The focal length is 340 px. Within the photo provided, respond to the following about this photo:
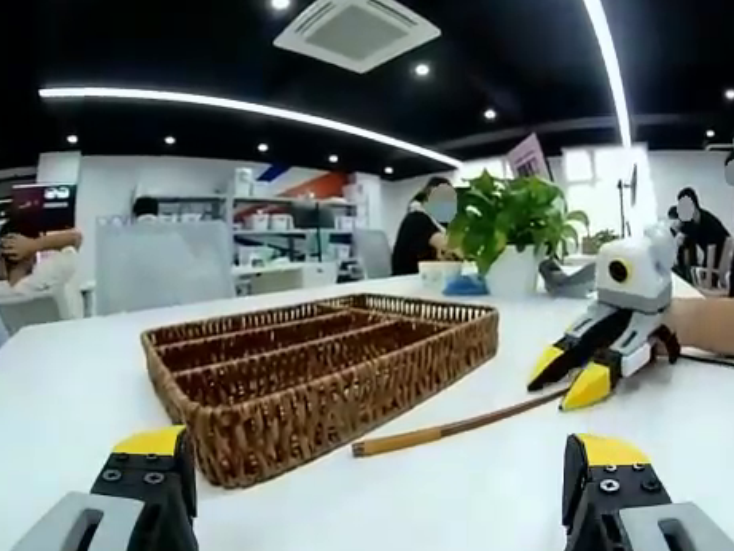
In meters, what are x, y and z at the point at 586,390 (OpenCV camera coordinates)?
(0.168, 0.090, 0.208)

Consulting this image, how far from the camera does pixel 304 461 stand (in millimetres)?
178

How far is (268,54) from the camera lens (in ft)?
7.911

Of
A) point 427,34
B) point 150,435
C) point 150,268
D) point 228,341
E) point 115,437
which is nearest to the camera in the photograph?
point 150,435

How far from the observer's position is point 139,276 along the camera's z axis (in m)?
0.805

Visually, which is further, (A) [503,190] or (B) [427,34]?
(B) [427,34]

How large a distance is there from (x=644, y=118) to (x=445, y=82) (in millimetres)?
2684

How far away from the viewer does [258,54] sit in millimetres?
2381

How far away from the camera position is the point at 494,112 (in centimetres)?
370.2

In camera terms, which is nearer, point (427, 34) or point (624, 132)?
point (427, 34)

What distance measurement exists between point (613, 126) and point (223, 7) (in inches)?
178.36

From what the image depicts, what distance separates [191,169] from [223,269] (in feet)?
13.123

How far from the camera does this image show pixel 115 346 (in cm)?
42.0

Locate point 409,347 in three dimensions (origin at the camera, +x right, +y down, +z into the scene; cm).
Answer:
(3.2, 5.5, 24.9)

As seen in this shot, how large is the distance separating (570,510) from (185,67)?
11.246ft

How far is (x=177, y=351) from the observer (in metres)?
0.274

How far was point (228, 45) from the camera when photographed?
2.162 m

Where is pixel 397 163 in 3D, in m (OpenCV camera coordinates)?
(0.503, -1.898, 5.484)

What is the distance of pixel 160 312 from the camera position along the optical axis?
0.740 metres

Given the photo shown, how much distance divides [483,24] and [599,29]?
3.182ft

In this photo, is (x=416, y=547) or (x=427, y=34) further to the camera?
(x=427, y=34)

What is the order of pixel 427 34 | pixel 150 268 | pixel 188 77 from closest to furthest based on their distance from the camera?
pixel 150 268 < pixel 427 34 < pixel 188 77

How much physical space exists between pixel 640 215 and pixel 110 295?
5.093 m
